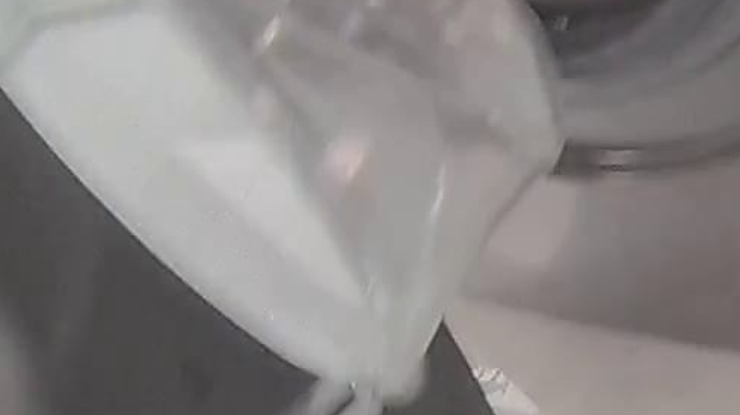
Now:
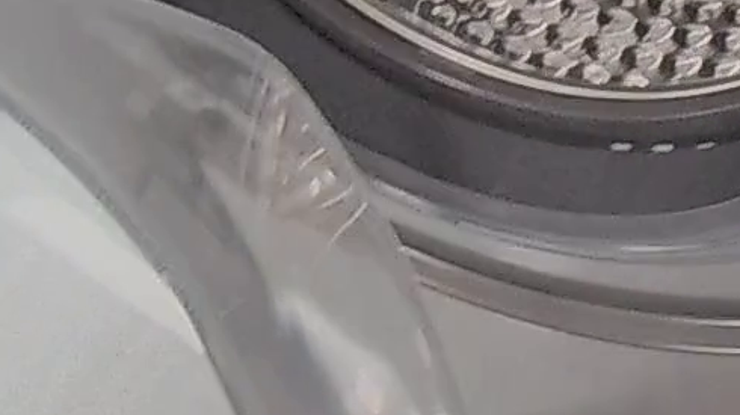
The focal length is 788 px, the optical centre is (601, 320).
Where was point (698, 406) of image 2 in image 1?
[620, 242]
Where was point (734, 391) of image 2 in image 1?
[645, 223]
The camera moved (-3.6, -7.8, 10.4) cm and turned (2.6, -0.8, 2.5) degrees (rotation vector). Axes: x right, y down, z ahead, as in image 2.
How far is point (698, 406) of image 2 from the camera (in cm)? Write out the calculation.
Same point in image 1: (620, 242)
Lens distortion: small
Without the rotation = (620, 242) rotated by (-2.6, 0.8, -2.5) degrees = (628, 277)
Shift in y = 277 − 406 = -129 px
Pixels from centre = 277 − 320 = -43 px
Depth = (focal length × move down − pixels from centre × move ahead) / shift = (788 × (-7.8) − (-43) × 10.4) / (-129) = (-6146.4 − (-447.2)) / (-129) = -5699.2 / (-129) = 44.2 cm
